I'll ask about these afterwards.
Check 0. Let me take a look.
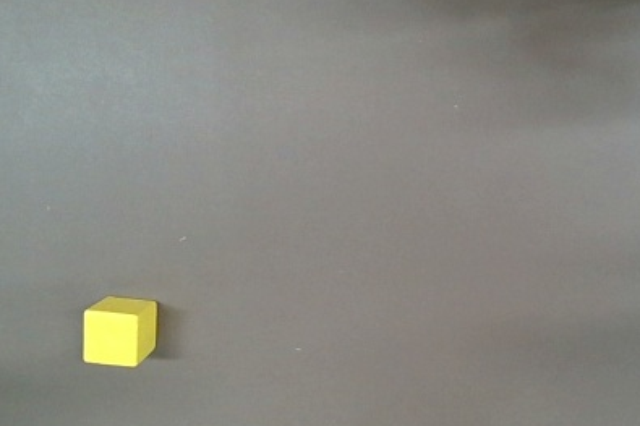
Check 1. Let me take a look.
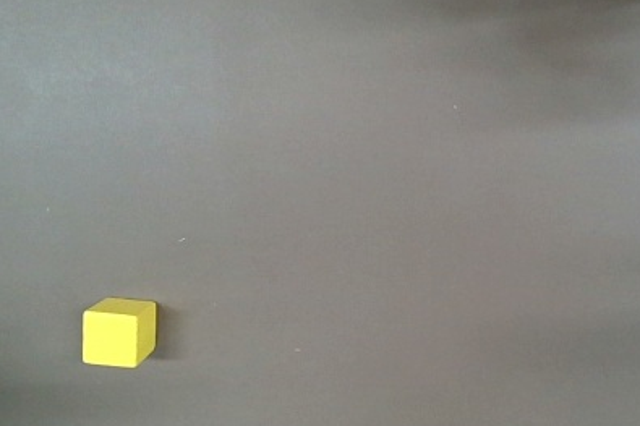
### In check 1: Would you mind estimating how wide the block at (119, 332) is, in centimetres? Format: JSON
{"estimate_cm": 6.6}

